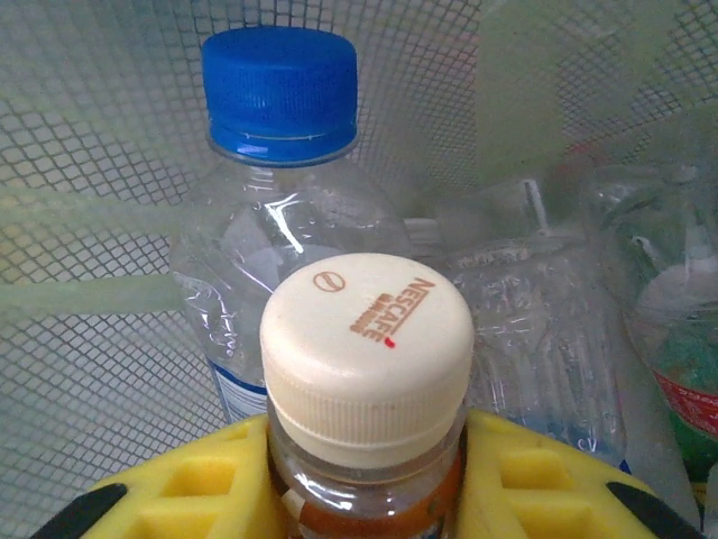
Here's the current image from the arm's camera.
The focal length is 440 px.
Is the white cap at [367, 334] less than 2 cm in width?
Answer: No
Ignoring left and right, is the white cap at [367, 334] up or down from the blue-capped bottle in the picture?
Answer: Down
